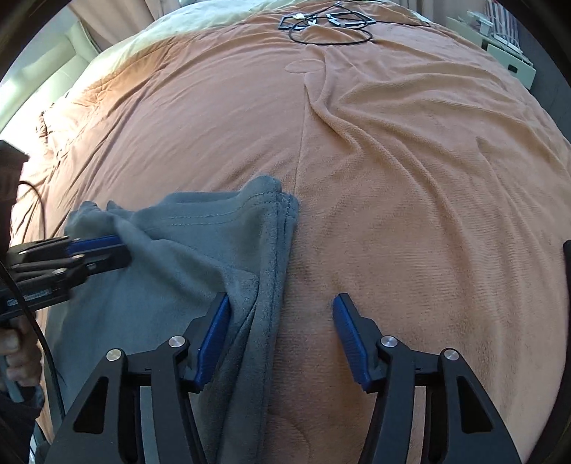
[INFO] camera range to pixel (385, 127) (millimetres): 168
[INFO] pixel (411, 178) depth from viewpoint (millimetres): 145
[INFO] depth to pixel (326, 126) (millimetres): 190
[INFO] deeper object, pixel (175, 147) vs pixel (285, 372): pixel (175, 147)
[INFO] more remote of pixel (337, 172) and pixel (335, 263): pixel (337, 172)
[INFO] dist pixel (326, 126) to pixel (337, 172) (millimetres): 54
